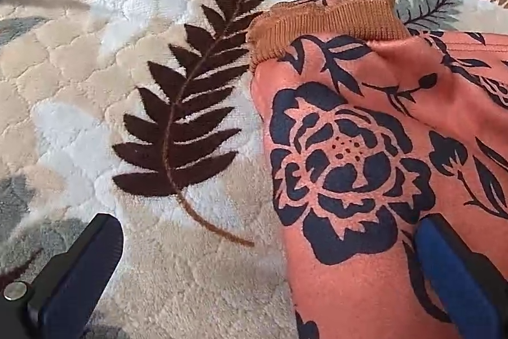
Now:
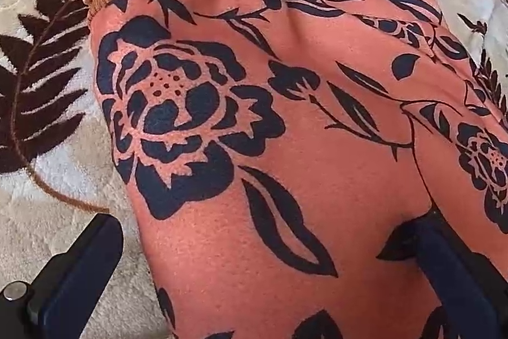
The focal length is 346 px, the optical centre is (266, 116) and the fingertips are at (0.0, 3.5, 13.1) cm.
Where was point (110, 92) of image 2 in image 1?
[285, 144]
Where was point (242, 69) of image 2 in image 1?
[410, 141]
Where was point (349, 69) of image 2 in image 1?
[483, 145]
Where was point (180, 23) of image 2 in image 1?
[348, 92]
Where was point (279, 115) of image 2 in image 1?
[432, 190]
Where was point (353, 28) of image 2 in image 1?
[485, 98]
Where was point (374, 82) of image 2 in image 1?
[501, 158]
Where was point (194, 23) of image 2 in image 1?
[361, 94]
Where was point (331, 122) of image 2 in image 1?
[469, 199]
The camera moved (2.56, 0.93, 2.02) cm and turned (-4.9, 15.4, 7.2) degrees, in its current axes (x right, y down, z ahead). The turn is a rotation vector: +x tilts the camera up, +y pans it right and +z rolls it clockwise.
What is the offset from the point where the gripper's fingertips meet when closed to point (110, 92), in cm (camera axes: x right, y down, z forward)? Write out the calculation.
Match in image 1: (285, 144)
Lens distortion: too large to triangulate
Depth by eye: about 11.5 cm
Right of the camera: about -5.6 cm
Down from the camera: about -0.9 cm
From the fingertips = (right, down, depth) - fingertips = (-5.6, -0.9, 11.5) - (0.0, 3.5, 13.1) = (-5.6, -4.4, -1.6) cm
Between the fingers? no
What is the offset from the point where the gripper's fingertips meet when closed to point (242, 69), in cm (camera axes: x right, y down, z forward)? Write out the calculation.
Match in image 1: (410, 141)
Lens distortion: too large to triangulate
Depth by eye: about 11.8 cm
Right of the camera = (x - centre x) * depth / focal length = (242 - 266) * 11.8 / 346 = -0.8 cm
Down from the camera = (y - centre y) * depth / focal length = (69 - 116) * 11.8 / 346 = -1.6 cm
From the fingertips = (right, down, depth) - fingertips = (-0.8, -1.6, 11.8) - (0.0, 3.5, 13.1) = (-0.8, -5.1, -1.3) cm
Between the fingers? no
